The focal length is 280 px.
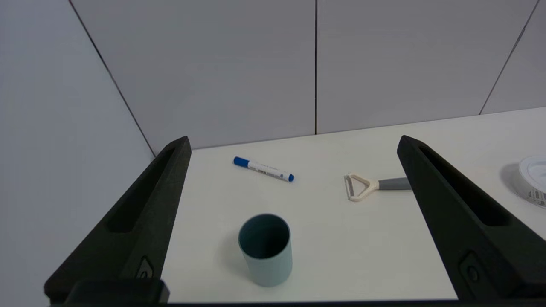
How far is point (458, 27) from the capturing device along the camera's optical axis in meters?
0.51

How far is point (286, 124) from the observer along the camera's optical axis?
649mm

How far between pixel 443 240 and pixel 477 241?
16mm

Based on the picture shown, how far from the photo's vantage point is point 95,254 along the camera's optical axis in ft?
0.22

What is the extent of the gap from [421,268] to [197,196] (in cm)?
42.8

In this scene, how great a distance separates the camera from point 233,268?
0.45 m

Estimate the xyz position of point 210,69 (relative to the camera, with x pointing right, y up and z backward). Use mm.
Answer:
(-130, 172, -536)

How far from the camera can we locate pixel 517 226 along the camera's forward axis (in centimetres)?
7.4

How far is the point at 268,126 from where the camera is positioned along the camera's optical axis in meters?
0.65

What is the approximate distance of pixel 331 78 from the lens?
0.57 meters

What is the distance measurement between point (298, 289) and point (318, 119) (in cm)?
37.2

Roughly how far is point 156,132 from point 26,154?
1.018ft

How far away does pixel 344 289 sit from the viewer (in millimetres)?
411

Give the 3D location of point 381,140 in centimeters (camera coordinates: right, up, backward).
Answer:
(24.2, 3.8, -63.7)

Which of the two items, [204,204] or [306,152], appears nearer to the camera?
[204,204]

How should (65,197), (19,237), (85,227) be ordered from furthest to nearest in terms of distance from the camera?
(85,227), (65,197), (19,237)

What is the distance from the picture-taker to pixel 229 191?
57.4cm

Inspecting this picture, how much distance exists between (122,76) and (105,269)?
56.7 cm

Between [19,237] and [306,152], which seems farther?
[306,152]

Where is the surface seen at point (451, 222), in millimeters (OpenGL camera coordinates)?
(54, -20, -85)

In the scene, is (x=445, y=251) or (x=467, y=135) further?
(x=467, y=135)

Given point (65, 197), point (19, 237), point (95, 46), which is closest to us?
point (19, 237)

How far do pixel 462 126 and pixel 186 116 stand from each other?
25.16 inches
